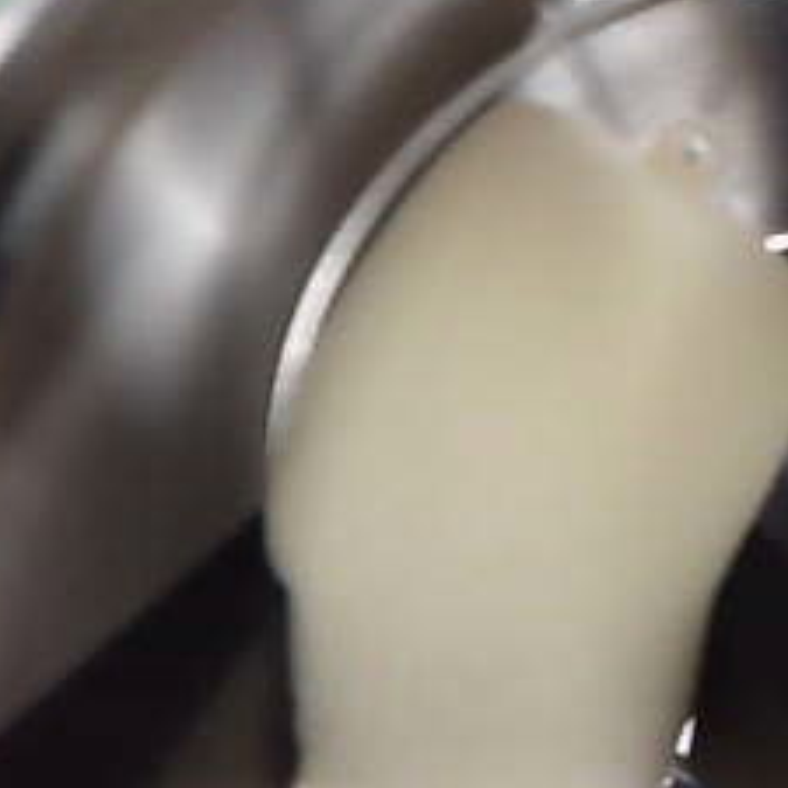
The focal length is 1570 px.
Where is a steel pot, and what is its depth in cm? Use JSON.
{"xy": [43, 285], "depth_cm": 12.5}
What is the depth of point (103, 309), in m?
0.132
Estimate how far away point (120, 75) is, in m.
0.116
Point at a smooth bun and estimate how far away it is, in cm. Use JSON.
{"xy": [527, 569], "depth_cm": 10.0}
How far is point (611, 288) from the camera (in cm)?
10.3
